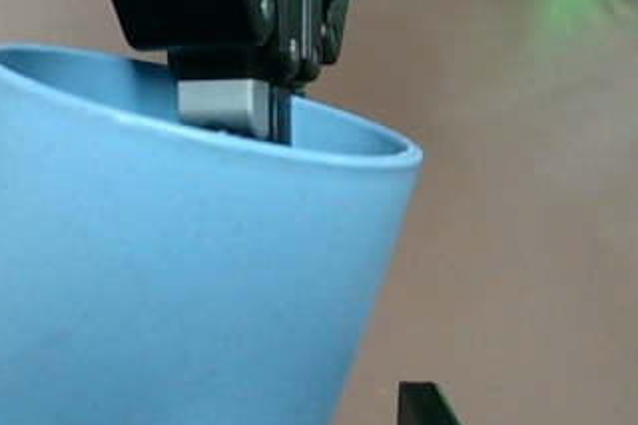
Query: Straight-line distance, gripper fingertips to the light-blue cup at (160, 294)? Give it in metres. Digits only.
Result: 0.05
